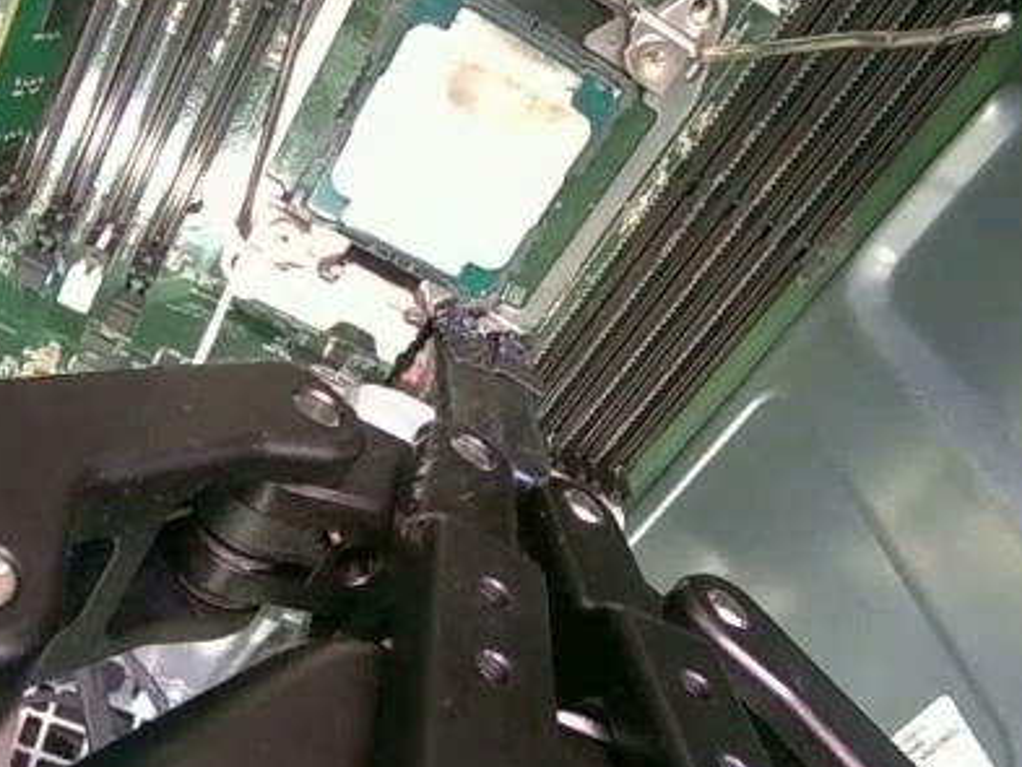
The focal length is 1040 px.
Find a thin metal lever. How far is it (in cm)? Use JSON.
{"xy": [851, 40], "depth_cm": 20.1}
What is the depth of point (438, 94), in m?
0.203
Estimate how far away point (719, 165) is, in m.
0.218
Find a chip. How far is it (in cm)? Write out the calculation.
Pixel: (461, 136)
Edges: (396, 255), (526, 39)
Span in the image = √((526 - 396)² + (255 - 39)²) = 252 px
Physical span ≈ 5.1 cm
Distance = focal length · physical span / span in the image = 1040 · 5.1 / 252 = 21.0 cm
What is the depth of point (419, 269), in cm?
22.9
